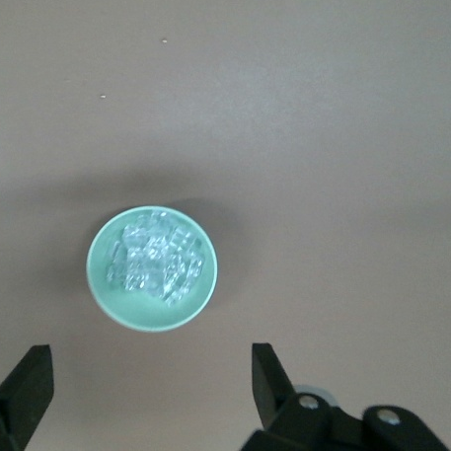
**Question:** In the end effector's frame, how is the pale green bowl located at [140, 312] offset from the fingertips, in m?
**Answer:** 0.027 m left; 0.078 m down; 0.255 m forward.

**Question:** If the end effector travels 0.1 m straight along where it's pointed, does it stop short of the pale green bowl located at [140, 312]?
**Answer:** Yes.

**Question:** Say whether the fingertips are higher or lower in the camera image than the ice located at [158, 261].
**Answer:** Lower.

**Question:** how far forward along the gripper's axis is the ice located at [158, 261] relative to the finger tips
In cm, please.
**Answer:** Roughly 25.8 cm.

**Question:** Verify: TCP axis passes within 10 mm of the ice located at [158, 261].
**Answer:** No.

